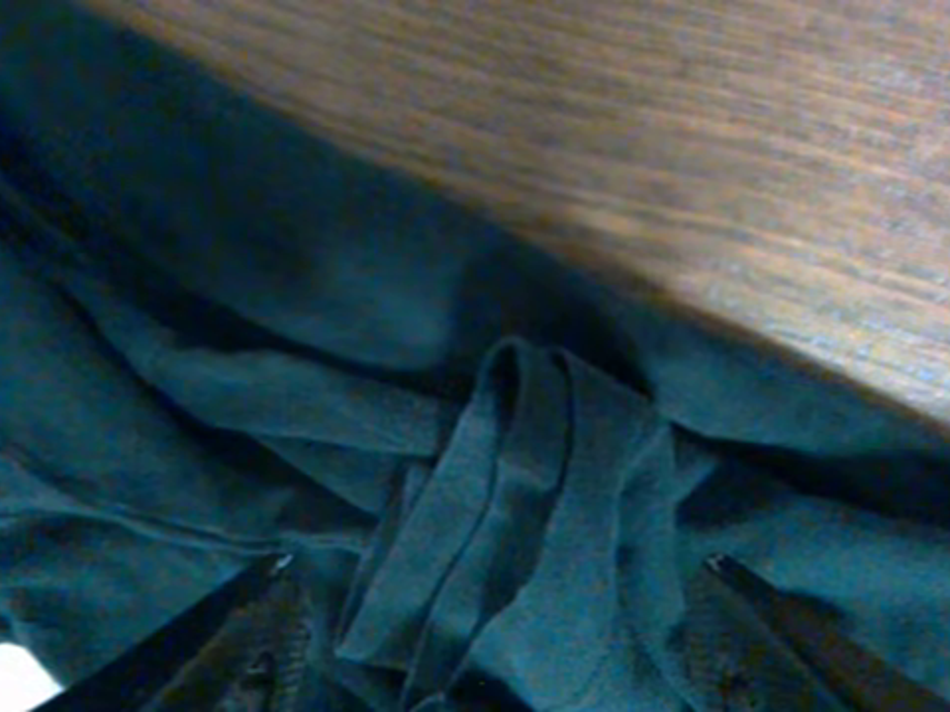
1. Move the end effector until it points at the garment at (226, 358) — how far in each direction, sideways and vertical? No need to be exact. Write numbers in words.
Left by two inches / up by one inch.
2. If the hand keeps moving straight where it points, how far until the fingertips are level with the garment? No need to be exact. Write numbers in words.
Two inches.
